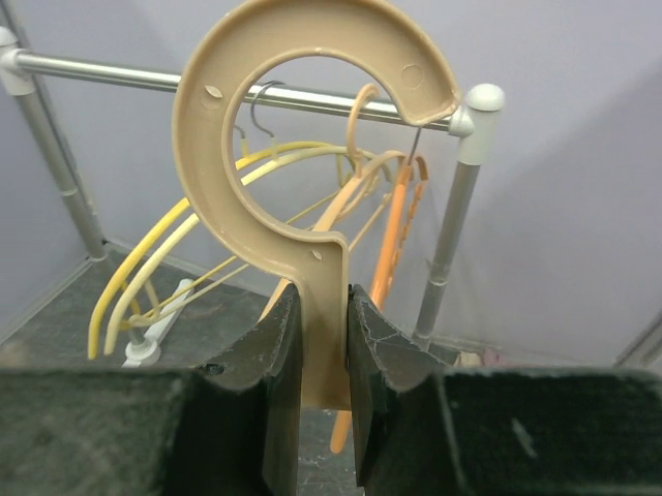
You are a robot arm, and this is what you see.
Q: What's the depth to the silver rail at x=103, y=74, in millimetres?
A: 391 mm
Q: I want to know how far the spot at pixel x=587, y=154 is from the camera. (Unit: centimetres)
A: 53.7 cm
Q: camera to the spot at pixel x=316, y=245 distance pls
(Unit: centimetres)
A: 12.1 cm
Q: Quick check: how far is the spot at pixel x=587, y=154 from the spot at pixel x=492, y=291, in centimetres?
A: 28.2 cm
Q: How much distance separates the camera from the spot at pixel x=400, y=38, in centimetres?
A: 10.0 cm
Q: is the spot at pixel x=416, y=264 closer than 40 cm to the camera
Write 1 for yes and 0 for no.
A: 0
